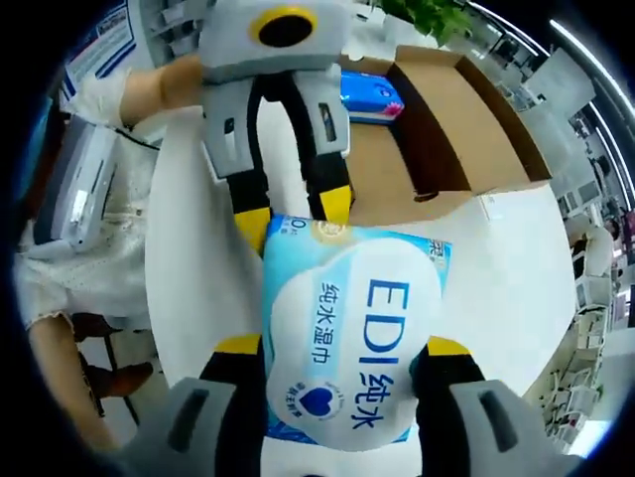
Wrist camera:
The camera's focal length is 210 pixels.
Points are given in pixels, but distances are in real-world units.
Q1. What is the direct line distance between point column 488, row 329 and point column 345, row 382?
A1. 0.327 m

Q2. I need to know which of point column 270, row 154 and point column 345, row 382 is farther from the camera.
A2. point column 270, row 154

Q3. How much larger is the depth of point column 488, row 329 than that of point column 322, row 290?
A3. 0.173 m

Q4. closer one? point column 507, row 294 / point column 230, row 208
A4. point column 230, row 208

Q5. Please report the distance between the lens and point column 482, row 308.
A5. 0.269 m

